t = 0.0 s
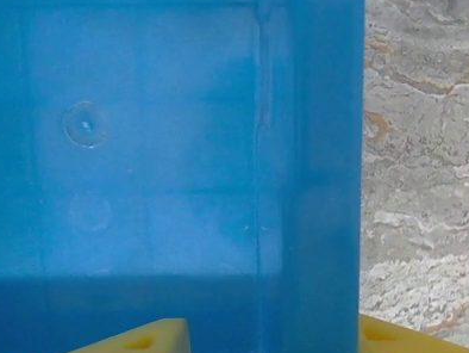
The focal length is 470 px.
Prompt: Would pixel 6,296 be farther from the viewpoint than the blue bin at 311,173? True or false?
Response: True.

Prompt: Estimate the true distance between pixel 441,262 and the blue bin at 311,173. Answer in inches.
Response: Roughly 5.6 inches.

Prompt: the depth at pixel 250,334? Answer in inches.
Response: Roughly 7.3 inches.

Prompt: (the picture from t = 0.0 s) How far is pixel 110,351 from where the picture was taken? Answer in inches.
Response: Roughly 3.0 inches.

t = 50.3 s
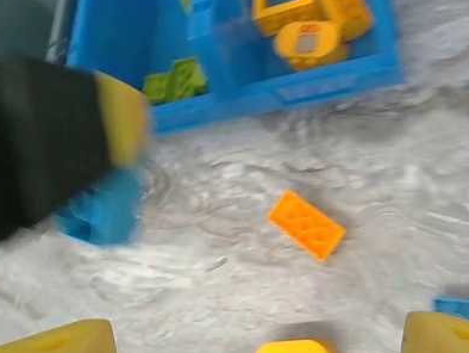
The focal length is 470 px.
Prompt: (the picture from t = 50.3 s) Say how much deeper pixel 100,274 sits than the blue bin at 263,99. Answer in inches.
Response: Roughly 3.3 inches.

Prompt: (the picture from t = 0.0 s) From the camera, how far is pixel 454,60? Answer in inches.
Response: Roughly 6.5 inches.

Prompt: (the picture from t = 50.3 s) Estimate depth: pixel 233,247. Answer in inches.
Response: Roughly 17.2 inches.

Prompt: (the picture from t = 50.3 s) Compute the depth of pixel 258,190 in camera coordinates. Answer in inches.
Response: Roughly 17.5 inches.

